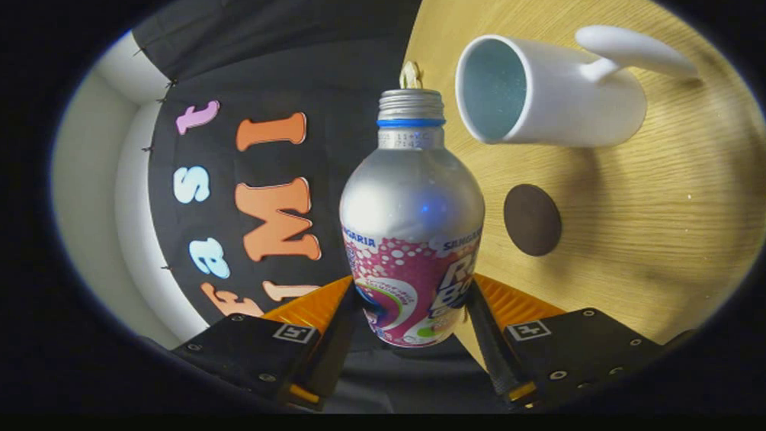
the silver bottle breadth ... 5.8 cm
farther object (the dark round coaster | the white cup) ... The dark round coaster
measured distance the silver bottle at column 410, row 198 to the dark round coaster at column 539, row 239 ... 14.5 cm
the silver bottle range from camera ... 8.6 cm
